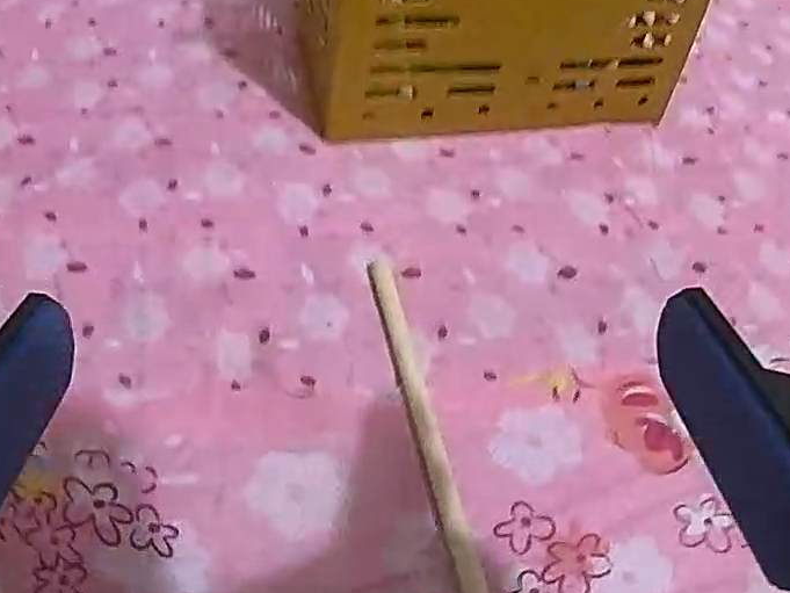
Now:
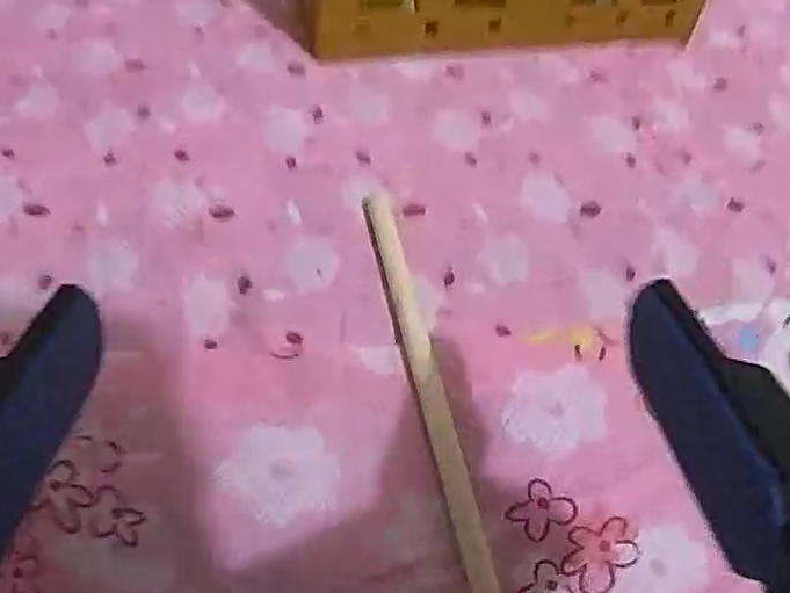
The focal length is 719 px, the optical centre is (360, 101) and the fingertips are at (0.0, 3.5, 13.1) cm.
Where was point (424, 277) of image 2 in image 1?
[420, 330]
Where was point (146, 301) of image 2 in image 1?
[177, 347]
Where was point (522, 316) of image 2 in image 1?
[506, 363]
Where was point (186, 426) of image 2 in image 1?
[213, 454]
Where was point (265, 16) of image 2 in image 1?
[278, 101]
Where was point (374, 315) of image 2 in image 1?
[377, 361]
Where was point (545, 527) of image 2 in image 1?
[527, 542]
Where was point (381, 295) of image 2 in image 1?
[383, 344]
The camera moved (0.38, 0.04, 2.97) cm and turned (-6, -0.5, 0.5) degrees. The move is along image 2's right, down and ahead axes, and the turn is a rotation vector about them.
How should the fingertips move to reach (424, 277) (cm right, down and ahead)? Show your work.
Match in image 1: (420, 330)
Lens distortion: too large to triangulate
Estimated depth: about 18.3 cm
Right of the camera = (x - centre x) * depth / focal length = (424 - 360) * 18.3 / 719 = 1.6 cm
Down from the camera = (y - centre y) * depth / focal length = (277 - 101) * 18.3 / 719 = 4.5 cm
Offset = (right, down, depth) - fingertips = (1.6, 4.5, 18.3) - (0.0, 3.5, 13.1) = (1.6, 1.0, 5.2) cm
Between the fingers? no
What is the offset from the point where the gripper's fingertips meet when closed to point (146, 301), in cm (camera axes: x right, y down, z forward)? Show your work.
Match in image 1: (177, 347)
Lens distortion: large, but it mostly cancels out here
With the camera's turn undone = (177, 347) rotated by (6, 0.5, -0.5) degrees = (191, 267)
Disparity in x = 191 - 146 = 45 px
Pixels from centre = 191 - 360 = -169 px
Depth = (focal length * move right - pixels from centre * move ahead) / disparity = (719 * 0.38 - (-169) * 2.97) / 45 = (273.22 - (-501.93)) / 45 = 775.15 / 45 = 17.2 cm
Right of the camera: about -5.4 cm
Down from the camera: about 5.1 cm
Offset = (right, down, depth) - fingertips = (-5.4, 5.1, 17.2) - (0.0, 3.5, 13.1) = (-5.4, 1.6, 4.1) cm
Between the fingers? no
